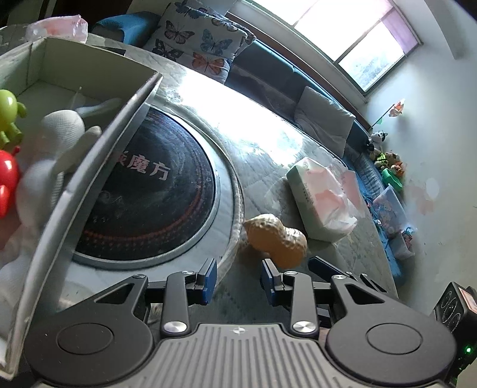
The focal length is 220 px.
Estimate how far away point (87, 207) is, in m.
0.139
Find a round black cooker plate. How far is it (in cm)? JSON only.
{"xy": [167, 191], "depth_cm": 21.8}
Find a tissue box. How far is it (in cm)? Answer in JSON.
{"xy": [322, 200], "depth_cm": 29.5}
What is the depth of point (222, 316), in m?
0.174
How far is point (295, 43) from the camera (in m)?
1.903
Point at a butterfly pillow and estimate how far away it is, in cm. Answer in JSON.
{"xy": [197, 45], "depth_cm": 112.2}
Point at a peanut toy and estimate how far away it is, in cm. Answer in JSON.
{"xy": [276, 239], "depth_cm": 21.2}
